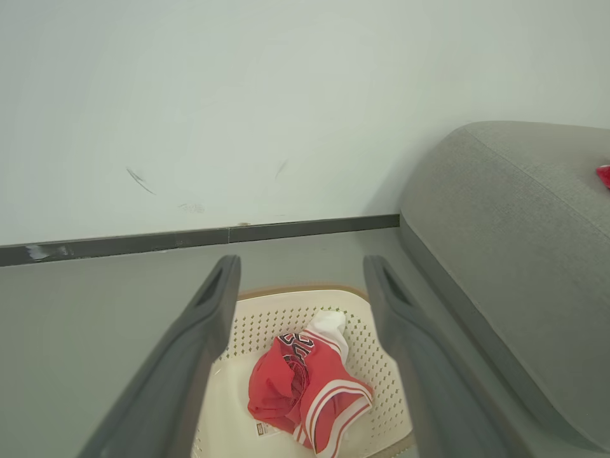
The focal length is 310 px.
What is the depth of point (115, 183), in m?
0.54
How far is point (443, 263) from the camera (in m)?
0.62
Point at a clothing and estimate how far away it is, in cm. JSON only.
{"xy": [310, 399], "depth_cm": 40.3}
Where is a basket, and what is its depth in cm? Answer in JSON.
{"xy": [273, 315], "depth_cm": 47.6}
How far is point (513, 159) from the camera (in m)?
0.50
